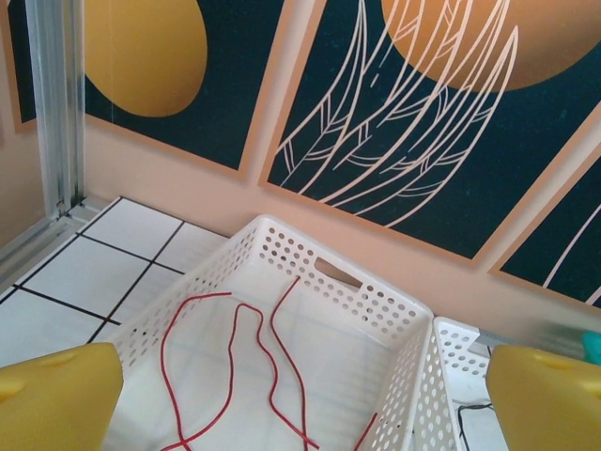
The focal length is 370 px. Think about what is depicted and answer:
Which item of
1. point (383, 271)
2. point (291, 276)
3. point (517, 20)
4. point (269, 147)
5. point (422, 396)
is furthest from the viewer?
point (383, 271)

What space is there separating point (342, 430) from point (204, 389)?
0.485ft

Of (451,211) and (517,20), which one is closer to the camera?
(517,20)

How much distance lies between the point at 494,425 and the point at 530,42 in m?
0.432

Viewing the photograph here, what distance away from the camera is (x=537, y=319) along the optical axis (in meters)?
0.561

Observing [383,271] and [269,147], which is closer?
[269,147]

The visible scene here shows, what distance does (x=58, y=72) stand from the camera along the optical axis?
438mm

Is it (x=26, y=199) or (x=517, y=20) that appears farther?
(x=26, y=199)

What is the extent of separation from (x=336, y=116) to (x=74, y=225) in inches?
14.77

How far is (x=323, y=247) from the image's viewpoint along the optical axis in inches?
19.03

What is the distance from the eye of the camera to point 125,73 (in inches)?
17.79

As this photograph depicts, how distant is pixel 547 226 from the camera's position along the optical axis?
476 millimetres

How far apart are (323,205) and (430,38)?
23.4 cm

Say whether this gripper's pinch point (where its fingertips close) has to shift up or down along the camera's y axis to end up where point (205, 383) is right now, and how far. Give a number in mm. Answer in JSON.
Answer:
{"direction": "down", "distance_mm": 123}

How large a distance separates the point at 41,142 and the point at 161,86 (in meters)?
0.174

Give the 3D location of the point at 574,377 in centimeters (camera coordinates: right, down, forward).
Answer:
(5.5, 3.0, 7.3)

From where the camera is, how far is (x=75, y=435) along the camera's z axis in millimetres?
77

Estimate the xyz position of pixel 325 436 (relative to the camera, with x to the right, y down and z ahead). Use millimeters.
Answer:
(27, 210, 371)

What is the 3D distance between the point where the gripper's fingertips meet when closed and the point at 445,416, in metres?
0.327

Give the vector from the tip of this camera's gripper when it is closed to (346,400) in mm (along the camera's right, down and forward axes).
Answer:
(51, 157, 315)

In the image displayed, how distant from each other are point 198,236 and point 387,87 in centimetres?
32.5

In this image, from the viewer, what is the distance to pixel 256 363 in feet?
1.347

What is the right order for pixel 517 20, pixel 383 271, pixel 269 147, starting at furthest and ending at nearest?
pixel 383 271 > pixel 269 147 > pixel 517 20

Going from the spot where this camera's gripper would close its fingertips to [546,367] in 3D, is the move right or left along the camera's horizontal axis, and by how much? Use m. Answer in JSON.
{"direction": "right", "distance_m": 0.050}

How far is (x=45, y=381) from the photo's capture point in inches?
2.79

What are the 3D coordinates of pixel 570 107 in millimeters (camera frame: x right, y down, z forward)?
(293, -129, 396)

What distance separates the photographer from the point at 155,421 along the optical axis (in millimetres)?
332
